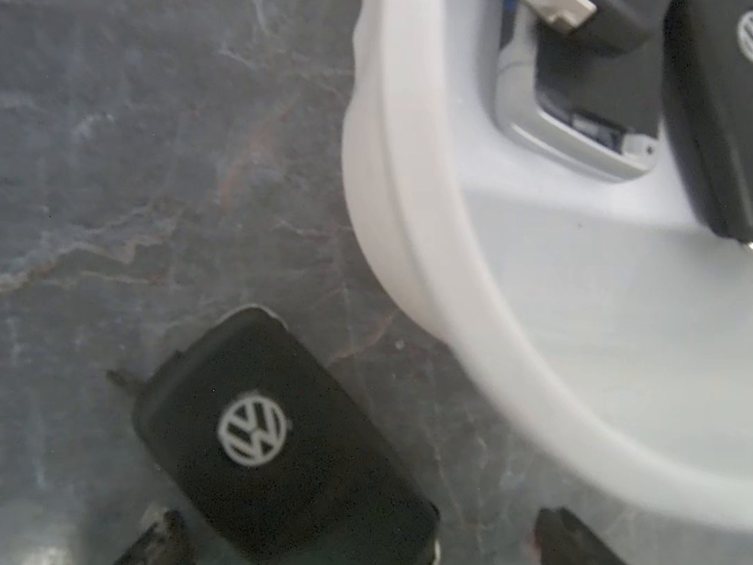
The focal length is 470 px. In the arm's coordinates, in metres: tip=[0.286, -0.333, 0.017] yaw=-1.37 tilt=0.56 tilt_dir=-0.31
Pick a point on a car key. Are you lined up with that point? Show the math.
Car key: pixel (277, 464)
Where the gripper would land: (362, 530)
Gap right in the image ≈ -0.017 m
Gap up in the image ≈ 0.016 m
Image right, in the arm's axes = (cos(yaw), sin(yaw)) = (cos(-1.37), sin(-1.37)) = (0.199, -0.980)
Image up, in the arm's axes = (-sin(yaw), cos(yaw)) = (0.980, 0.199)
Move = gap right × image right + gap up × image up = -0.017 × (0.199, -0.980) + 0.016 × (0.980, 0.199) = (0.012, 0.020) m
New position = tip + move = (0.286, -0.333) + (0.012, 0.020) = (0.298, -0.313) m
Length of the move = √(0.012² + 0.020²) = 0.023 m
Lined up (within 0.02 m)? 0.023 ≥ 0.02, so no
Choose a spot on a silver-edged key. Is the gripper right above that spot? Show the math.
Silver-edged key: pixel (566, 130)
Where the gripper would land: (362, 530)
Gap right in the image ≈ 0.046 m
Gap up in the image ≈ 0.078 m
Image right, in the arm's axes = (cos(yaw), sin(yaw)) = (cos(-1.37), sin(-1.37)) = (0.199, -0.980)
Image up, in the arm's axes = (-sin(yaw), cos(yaw)) = (0.980, 0.199)
Move = gap right × image right + gap up × image up = 0.046 × (0.199, -0.980) + 0.078 × (0.980, 0.199) = (0.086, -0.030) m
New position = tip + move = (0.286, -0.333) + (0.086, -0.030) = (0.372, -0.363) m
Length of the move = √(0.086² + (-0.030)²) = 0.091 m
Lined up (within 0.02 m)? 0.091 ≥ 0.02, so no
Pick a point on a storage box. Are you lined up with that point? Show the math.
Storage box: pixel (393, 168)
Where the gripper would land: (362, 530)
Gap right in the image ≈ -0.013 m (measured parallel to the ground, though from here the point appears right of the landing spot)
Gap up in the image ≈ 0.059 m
Image right, in the arm's axes = (cos(yaw), sin(yaw)) = (cos(-1.37), sin(-1.37)) = (0.199, -0.980)
Image up, in the arm's axes = (-sin(yaw), cos(yaw)) = (0.980, 0.199)
Move = gap right × image right + gap up × image up = -0.013 × (0.199, -0.980) + 0.059 × (0.980, 0.199) = (0.055, 0.024) m
New position = tip + move = (0.286, -0.333) + (0.055, 0.024) = (0.341, -0.309) m
Length of the move = √(0.055² + 0.024²) = 0.060 m
Lined up (within 0.02 m)? 0.060 ≥ 0.02, so no
